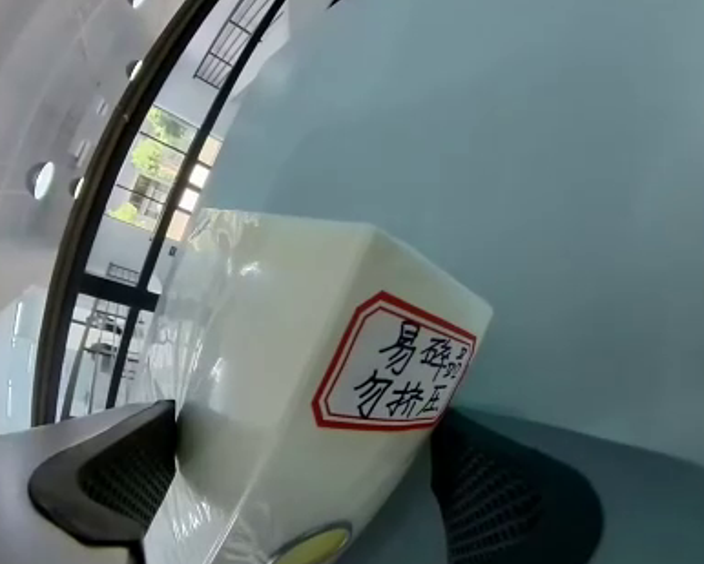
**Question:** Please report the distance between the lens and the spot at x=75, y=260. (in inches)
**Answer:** 18

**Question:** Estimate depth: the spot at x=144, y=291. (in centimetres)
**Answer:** 61

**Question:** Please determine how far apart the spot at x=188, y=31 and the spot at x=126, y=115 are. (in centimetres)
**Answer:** 29

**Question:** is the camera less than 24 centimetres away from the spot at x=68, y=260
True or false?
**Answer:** false

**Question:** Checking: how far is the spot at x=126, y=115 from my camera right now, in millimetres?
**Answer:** 457

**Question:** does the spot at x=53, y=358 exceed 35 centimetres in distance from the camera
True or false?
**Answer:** true

